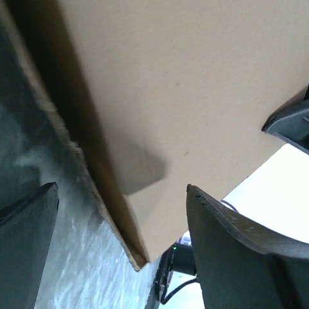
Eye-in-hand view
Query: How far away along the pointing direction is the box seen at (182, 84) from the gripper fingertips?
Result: 0.9 inches
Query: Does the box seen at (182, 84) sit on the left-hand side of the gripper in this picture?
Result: No
